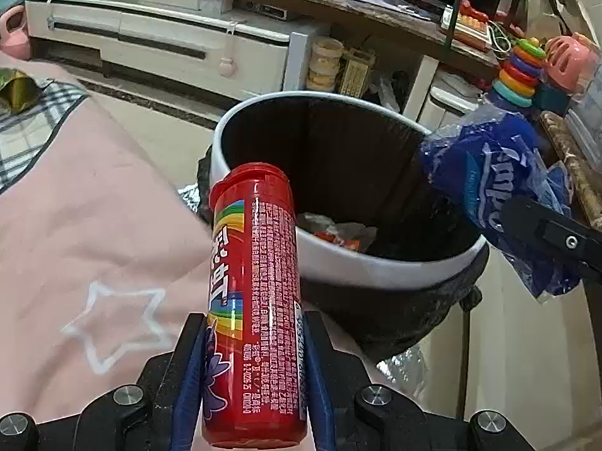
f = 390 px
If the blue wrapper at column 484, row 161 tows the red candy tube at column 253, row 383 behind it, which way is the pair heading in the image, right or left?
=> right
A graduated filter darkens the photo progressively toward its top edge. Which of the blue wrapper at column 484, row 161 or the red candy tube at column 253, row 383 gets darkened more?
=> the blue wrapper
Would the blue wrapper at column 484, row 161 sit on the left once the photo is rotated through 180 degrees?
=> yes
Going from the bottom of the image toward the top, which do you get to later: the blue wrapper at column 484, row 161 or the red candy tube at column 253, row 383?
=> the blue wrapper
